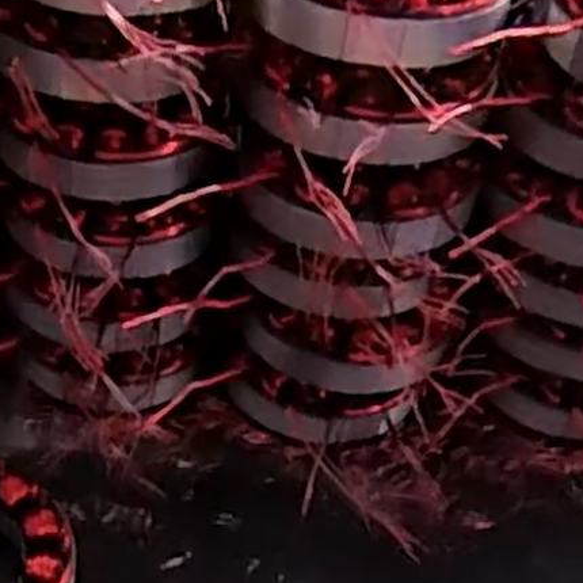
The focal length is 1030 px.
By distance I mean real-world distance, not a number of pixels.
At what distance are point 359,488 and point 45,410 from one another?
0.14 meters

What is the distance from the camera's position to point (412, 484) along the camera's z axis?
1.391ft

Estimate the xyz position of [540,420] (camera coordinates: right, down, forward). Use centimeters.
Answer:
(10.4, 5.5, 43.9)

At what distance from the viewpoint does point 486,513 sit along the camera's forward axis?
1.372ft

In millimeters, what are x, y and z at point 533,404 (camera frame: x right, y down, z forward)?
(101, 48, 438)

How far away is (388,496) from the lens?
16.40 inches

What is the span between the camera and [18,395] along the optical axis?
42.5 centimetres

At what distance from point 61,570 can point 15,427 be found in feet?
0.30

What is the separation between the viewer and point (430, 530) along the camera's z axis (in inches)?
16.05

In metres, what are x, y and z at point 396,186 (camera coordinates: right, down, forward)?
(0.035, -0.035, 0.358)

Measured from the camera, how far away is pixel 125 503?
40.0 centimetres

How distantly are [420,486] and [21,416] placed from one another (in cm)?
16.9

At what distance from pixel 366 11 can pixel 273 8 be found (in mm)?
36

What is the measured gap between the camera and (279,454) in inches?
16.75

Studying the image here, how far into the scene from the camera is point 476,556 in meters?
0.40

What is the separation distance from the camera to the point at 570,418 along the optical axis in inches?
17.18
